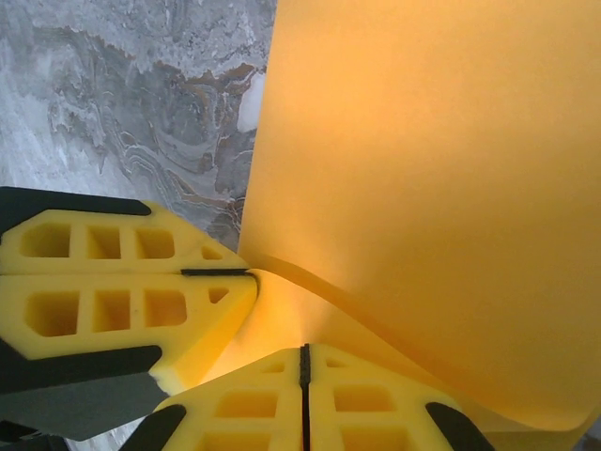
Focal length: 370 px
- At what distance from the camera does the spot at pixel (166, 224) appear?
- roughly 10.8 cm
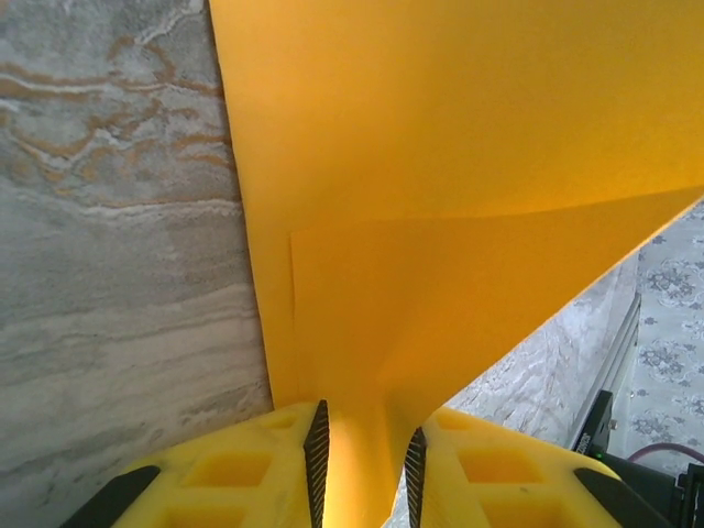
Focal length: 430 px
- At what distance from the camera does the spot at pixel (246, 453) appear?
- roughly 7.0 cm
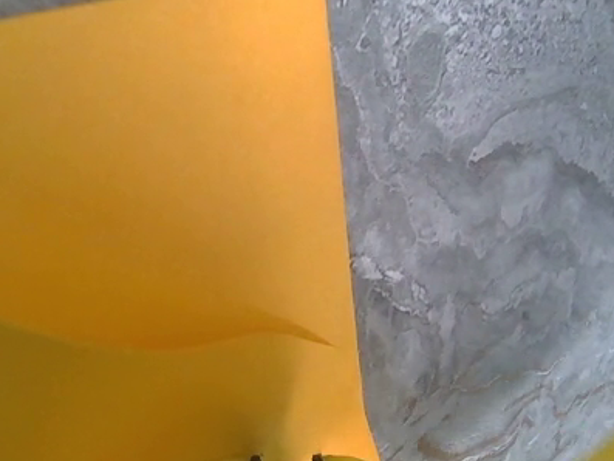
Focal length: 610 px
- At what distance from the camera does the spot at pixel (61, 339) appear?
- roughly 6.4 cm
